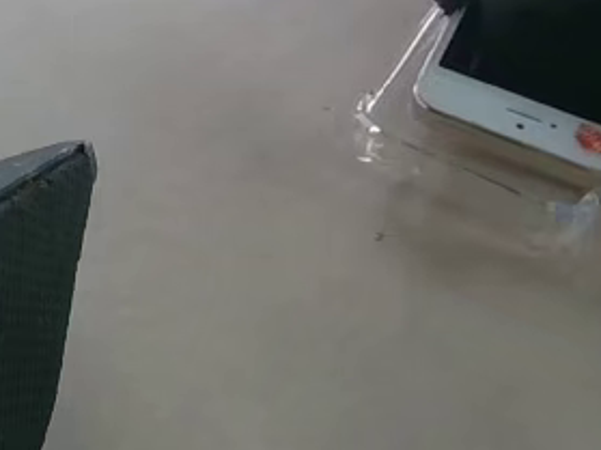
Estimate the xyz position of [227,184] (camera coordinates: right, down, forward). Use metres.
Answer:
(-0.017, -0.010, 0.204)

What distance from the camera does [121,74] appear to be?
23.1 cm

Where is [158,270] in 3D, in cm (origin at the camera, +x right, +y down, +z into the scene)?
(-3.0, 0.9, 18.4)

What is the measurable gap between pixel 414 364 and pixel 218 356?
0.038 metres

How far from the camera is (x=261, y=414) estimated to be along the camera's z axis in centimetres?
16.1

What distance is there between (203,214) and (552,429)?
0.087 m

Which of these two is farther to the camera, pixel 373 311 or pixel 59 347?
pixel 373 311

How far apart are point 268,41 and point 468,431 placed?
131 millimetres

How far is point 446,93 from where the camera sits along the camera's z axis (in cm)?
21.5

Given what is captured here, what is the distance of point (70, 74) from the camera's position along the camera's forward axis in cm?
22.9

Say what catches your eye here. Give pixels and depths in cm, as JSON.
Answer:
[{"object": "case", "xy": [474, 173], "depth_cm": 21.2}, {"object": "phone", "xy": [546, 31], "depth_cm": 23.2}]

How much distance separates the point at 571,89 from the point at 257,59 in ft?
0.284

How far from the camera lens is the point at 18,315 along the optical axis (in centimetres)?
7.9

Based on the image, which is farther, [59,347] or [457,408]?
[457,408]

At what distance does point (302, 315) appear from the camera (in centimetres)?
17.8

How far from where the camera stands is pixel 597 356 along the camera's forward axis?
17.4 cm

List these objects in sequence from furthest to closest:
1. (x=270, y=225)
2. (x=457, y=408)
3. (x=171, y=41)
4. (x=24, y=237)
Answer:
(x=171, y=41), (x=270, y=225), (x=457, y=408), (x=24, y=237)

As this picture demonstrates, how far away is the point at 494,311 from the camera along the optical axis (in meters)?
0.182
